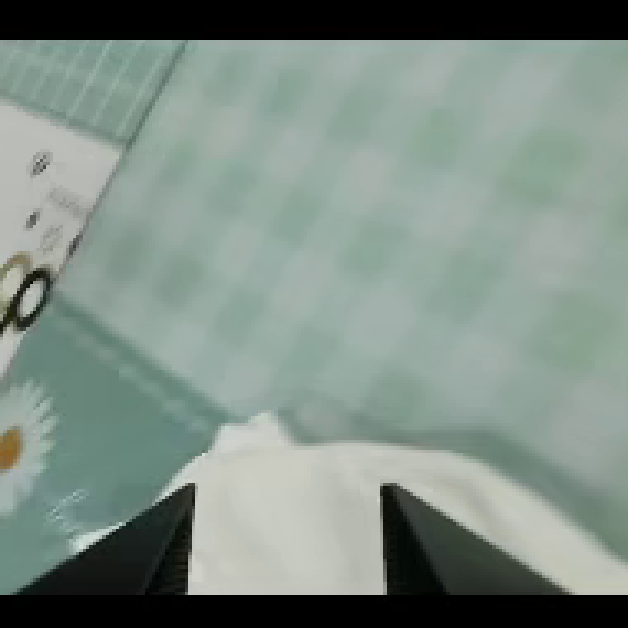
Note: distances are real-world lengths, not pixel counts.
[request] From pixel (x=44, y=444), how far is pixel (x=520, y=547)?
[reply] 42.4 centimetres
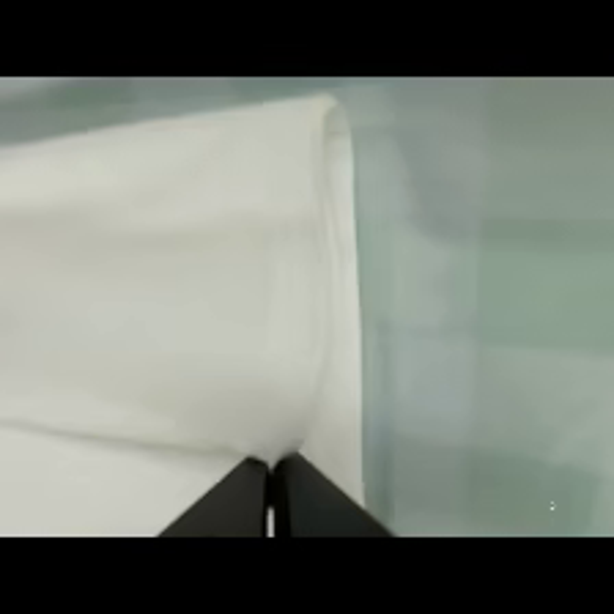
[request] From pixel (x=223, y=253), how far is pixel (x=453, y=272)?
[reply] 8.7 centimetres
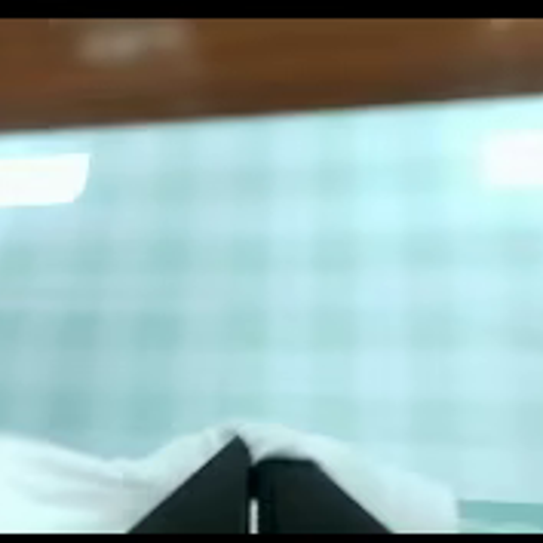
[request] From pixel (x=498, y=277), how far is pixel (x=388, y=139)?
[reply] 17.7 centimetres
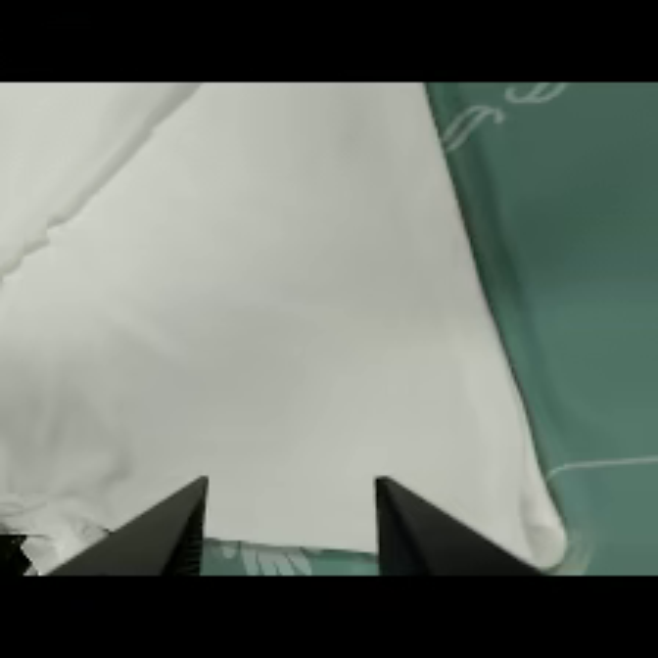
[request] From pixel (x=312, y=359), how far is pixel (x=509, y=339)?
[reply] 10.1 centimetres
